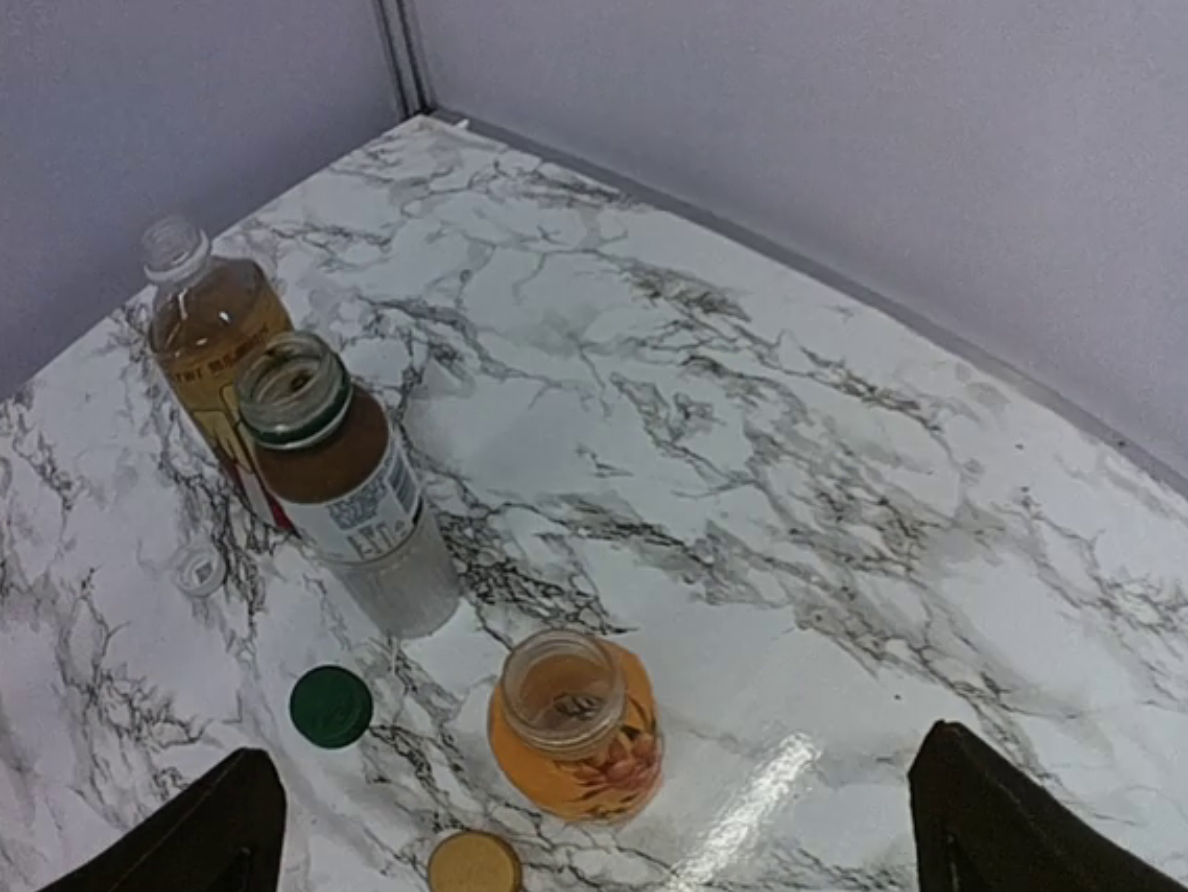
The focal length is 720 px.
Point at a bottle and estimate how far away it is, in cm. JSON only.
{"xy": [328, 448], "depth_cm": 23.3}
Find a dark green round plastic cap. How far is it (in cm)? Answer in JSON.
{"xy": [328, 702], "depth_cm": 31.0}
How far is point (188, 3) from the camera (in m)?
0.495
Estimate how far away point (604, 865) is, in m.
0.267
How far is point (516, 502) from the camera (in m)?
0.386
